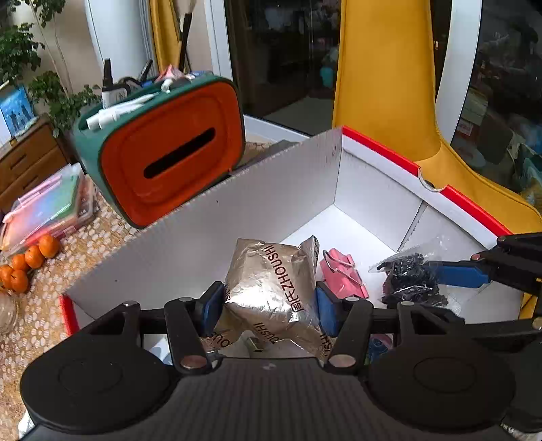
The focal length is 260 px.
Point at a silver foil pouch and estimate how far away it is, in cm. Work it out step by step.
Location: (270, 279)
Edges: (274, 243), (278, 341)
Size in pixels = sqrt((278 - 274)^2 + (341 - 243)^2) = 98 px
True size: about 5.6 cm
Depth = focal length * true size / size in pixels = 260 * 5.6 / 98 = 14.9 cm
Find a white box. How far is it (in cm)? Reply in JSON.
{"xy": [339, 187], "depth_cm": 28.1}
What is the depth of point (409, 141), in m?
0.319
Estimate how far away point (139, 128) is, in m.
0.208
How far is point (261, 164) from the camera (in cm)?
19.0
